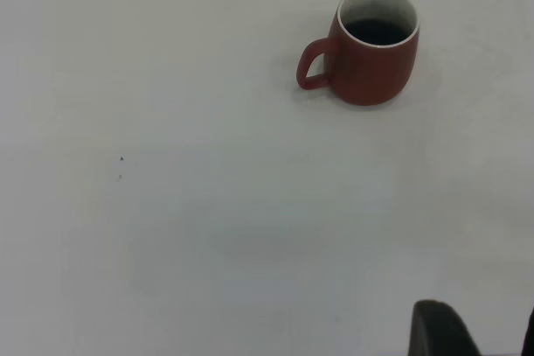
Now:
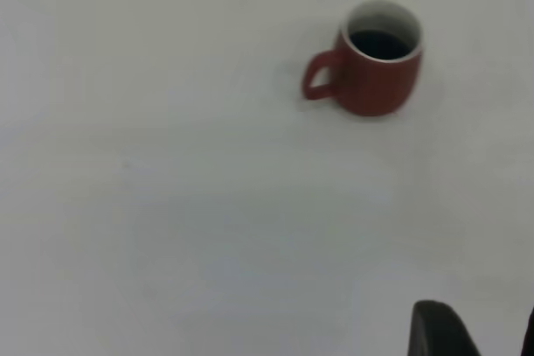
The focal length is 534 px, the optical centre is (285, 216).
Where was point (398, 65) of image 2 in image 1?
[394, 49]
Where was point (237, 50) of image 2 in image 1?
[233, 42]
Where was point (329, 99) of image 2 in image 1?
[324, 88]
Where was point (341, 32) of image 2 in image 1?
[337, 19]
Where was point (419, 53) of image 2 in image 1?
[414, 37]
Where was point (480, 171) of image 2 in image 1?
[477, 158]
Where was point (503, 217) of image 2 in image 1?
[502, 203]
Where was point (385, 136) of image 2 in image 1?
[382, 125]
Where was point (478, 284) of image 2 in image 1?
[477, 269]
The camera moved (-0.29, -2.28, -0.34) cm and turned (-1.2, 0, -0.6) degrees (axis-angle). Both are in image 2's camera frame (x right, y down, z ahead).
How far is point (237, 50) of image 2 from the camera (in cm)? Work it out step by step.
In image 1: (233, 42)
Lens distortion: small
With the camera's turn undone = (233, 42) rotated by (1.2, 0, 0.6) degrees = (235, 29)
Disparity in y = 29 - 50 = -21 px
Pixels from centre = 29 - 216 = -187 px
Depth = (focal length × move down - pixels from centre × move ahead) / disparity = (534 × (-2.28) - (-187) × (-0.34)) / (-21) = (-1217.52 - 63.58) / (-21) = -1281.1 / (-21) = 61.0 cm
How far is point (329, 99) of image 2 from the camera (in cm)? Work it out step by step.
In image 1: (324, 88)
Lens distortion: small
With the camera's turn undone = (324, 88) rotated by (1.2, 0, 0.6) degrees = (326, 77)
Disparity in y = 77 - 99 = -22 px
Pixels from centre = 77 - 216 = -139 px
Depth = (focal length × move down - pixels from centre × move ahead) / disparity = (534 × (-2.28) - (-139) × (-0.34)) / (-22) = (-1217.52 - 47.26) / (-22) = -1264.78 / (-22) = 57.5 cm
